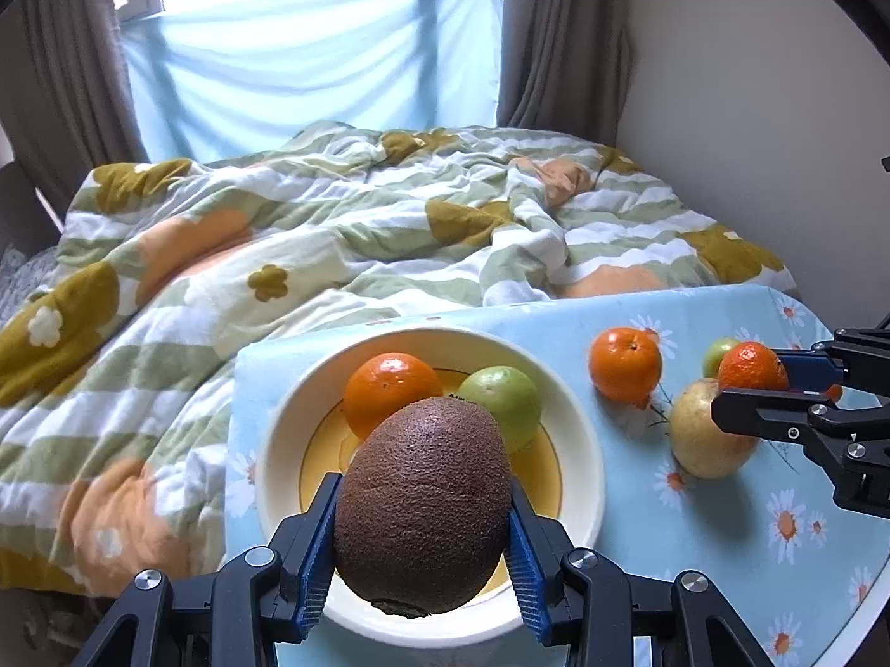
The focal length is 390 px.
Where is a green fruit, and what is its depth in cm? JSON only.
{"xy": [501, 389], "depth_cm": 21.5}
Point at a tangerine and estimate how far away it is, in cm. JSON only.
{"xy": [392, 381], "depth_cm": 21.7}
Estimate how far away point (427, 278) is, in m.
0.621
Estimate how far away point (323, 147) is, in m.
0.910
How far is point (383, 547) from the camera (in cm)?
8.7
